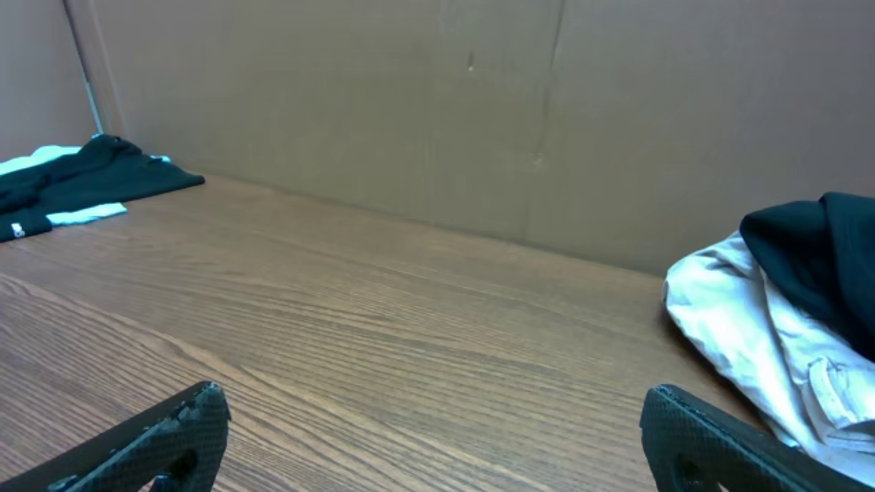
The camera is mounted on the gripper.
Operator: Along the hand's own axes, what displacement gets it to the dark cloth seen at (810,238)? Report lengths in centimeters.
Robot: It's 31.0 centimeters right, 7.5 centimeters down and 26.3 centimeters forward.
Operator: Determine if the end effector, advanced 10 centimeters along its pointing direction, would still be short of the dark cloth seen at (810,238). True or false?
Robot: true
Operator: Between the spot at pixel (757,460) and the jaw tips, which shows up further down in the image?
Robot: The spot at pixel (757,460) is further down in the image.
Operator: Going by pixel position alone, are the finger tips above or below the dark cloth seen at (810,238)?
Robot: The finger tips appear below the dark cloth seen at (810,238) in the image.
